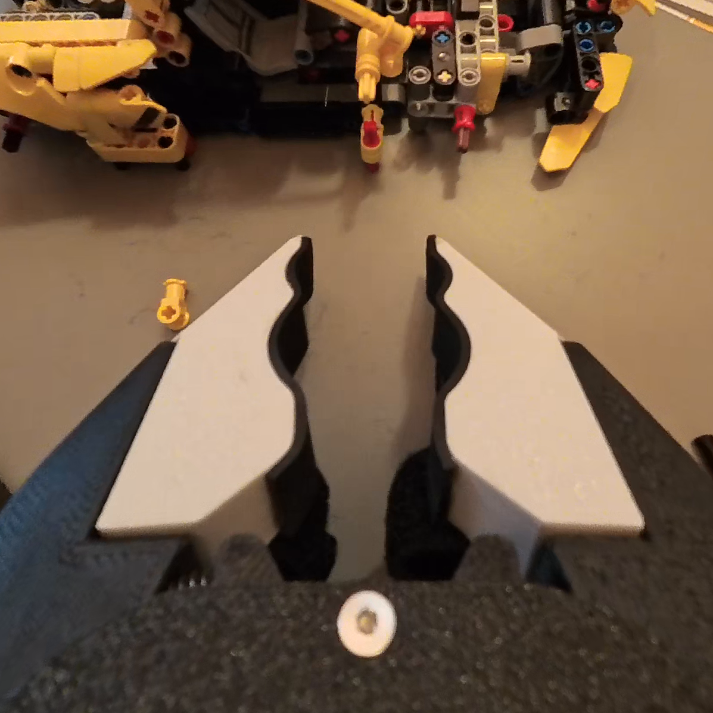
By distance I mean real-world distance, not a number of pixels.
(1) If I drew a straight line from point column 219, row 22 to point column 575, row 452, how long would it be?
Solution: 16.8 cm
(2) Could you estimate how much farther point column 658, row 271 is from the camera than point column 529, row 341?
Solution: 6.0 cm
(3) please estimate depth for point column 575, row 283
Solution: 15.4 cm
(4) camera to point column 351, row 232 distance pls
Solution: 16.5 cm
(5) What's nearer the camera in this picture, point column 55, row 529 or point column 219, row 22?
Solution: Point column 55, row 529
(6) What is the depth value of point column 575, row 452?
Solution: 7.3 cm
